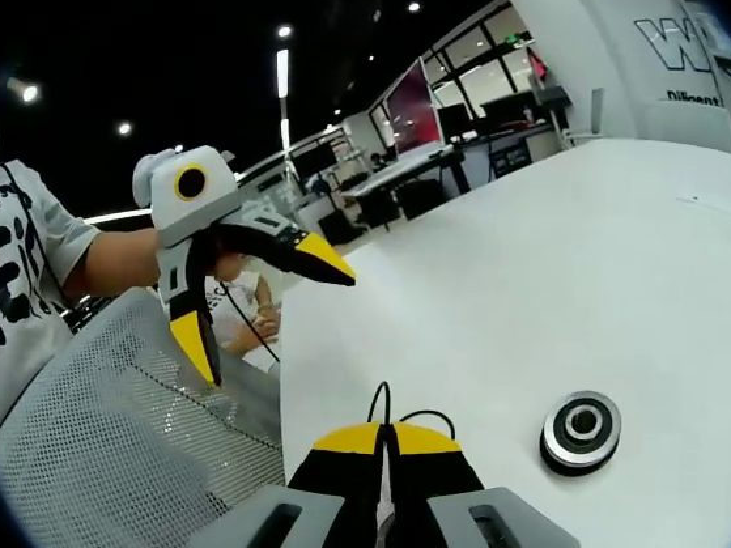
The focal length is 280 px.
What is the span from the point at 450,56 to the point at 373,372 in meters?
4.282

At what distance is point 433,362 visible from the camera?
0.203 meters

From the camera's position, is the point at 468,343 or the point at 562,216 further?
the point at 562,216

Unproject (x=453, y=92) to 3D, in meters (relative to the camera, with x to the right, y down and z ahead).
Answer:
(1.213, -2.667, 3.260)

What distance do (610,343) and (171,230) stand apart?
32.6cm

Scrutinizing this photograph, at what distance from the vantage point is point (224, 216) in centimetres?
20.7

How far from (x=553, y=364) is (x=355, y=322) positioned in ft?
0.706

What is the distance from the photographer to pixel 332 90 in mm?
3565

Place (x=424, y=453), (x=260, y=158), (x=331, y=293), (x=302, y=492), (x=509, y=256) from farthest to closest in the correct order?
(x=260, y=158), (x=331, y=293), (x=509, y=256), (x=424, y=453), (x=302, y=492)

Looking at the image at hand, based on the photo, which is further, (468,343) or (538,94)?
(538,94)

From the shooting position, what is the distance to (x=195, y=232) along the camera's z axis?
0.194 m

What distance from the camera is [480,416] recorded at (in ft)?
0.465

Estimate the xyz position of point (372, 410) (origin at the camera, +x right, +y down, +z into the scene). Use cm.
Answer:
(0.4, 9.9, 18.6)

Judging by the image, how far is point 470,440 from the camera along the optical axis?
13.1cm

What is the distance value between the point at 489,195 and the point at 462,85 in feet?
12.310

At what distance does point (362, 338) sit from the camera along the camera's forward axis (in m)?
0.276

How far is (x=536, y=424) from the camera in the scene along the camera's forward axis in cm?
11.7

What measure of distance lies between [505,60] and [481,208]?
10.733ft

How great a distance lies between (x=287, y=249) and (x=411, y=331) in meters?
0.136

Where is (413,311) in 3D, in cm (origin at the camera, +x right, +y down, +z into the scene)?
(4.9, 3.8, 27.6)

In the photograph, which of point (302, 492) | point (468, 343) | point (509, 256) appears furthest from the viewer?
point (509, 256)

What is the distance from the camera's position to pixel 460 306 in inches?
9.75

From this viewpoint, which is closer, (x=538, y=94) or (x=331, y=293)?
(x=331, y=293)
